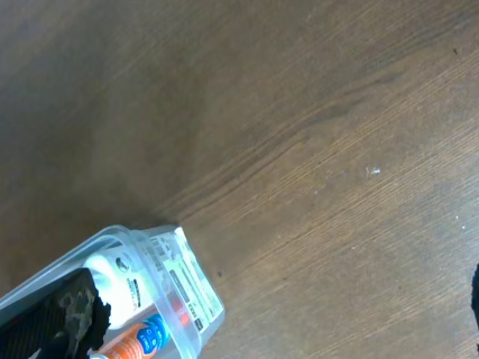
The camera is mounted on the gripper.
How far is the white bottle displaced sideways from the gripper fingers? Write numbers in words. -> Twelve centimetres left
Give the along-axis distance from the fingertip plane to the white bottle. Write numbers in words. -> Fifteen centimetres
